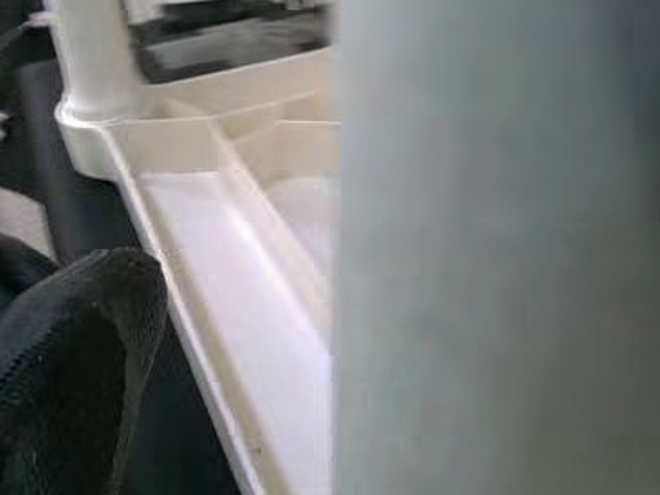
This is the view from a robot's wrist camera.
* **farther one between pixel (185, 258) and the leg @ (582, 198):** pixel (185, 258)
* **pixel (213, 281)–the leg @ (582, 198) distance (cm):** 23
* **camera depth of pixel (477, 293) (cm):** 6
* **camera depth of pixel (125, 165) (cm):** 33
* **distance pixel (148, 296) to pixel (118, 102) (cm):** 28
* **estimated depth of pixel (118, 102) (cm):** 35
